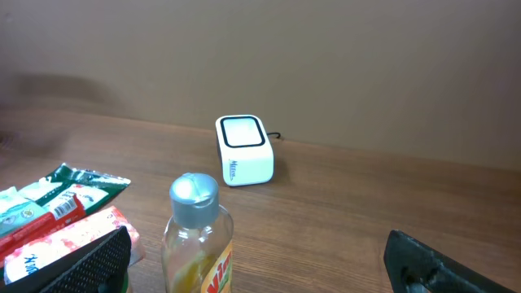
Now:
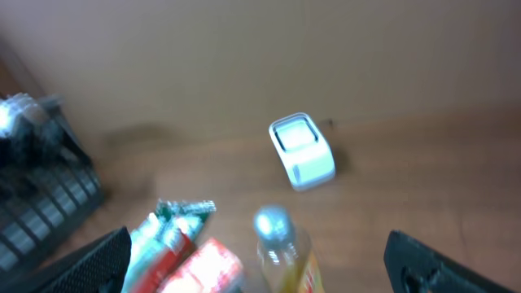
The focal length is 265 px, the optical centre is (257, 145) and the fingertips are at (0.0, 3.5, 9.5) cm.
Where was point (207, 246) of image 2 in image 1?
[102, 211]
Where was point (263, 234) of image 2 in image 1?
[179, 199]
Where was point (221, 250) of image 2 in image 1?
[119, 218]
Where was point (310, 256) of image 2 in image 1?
[228, 248]
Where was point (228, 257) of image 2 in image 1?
[125, 224]
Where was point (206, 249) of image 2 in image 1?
[98, 214]
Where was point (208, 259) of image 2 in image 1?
[97, 222]
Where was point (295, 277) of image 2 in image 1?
[202, 268]
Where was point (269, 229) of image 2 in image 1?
[189, 194]
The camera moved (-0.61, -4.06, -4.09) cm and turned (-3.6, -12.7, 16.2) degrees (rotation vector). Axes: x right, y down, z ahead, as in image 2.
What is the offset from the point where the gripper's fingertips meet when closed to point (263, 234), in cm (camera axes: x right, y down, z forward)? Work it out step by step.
Match in image 1: (179, 199)
Lens distortion: small
With the camera's turn undone = (179, 199) rotated by (3.6, 12.7, -16.2) degrees = (255, 191)
Shift in y = 191 − 234 = -43 px
Pixels from centre = 191 − 145 = 46 px
Depth = (focal length × move down − pixels from centre × move ahead) / shift = (265 × (-4.06) − 46 × (-4.09)) / (-43) = (-1075.9 − (-188.14)) / (-43) = -887.76 / (-43) = 20.6 cm
Right of the camera = (x − centre x) × depth / focal length = (263 − 257) × 20.6 / 265 = 0.5 cm
Down from the camera = (y − centre y) × depth / focal length = (234 − 145) × 20.6 / 265 = 6.9 cm
From the fingertips = (right, down, depth) − fingertips = (0.5, 6.9, 20.6) − (0.0, 3.5, 9.5) = (0.5, 3.4, 11.1) cm
Is that point where the fingertips would close? no
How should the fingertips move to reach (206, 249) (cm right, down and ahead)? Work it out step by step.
Match in image 1: (98, 214)
Lens distortion: small
With the camera's turn undone = (98, 214) rotated by (3.6, 12.7, -16.2) degrees = (191, 221)
Shift in y = 221 − 249 = -28 px
Pixels from centre = 221 − 145 = 76 px
Depth = (focal length × move down − pixels from centre × move ahead) / shift = (265 × (-4.06) − 76 × (-4.09)) / (-28) = (-1075.9 − (-310.84)) / (-28) = -765.06 / (-28) = 27.3 cm
Right of the camera = (x − centre x) × depth / focal length = (206 − 257) × 27.3 / 265 = -5.3 cm
Down from the camera = (y − centre y) × depth / focal length = (249 − 145) × 27.3 / 265 = 10.7 cm
From the fingertips = (right, down, depth) − fingertips = (-5.3, 10.7, 27.3) − (0.0, 3.5, 9.5) = (-5.3, 7.2, 17.8) cm
Is that point where the fingertips would close? no
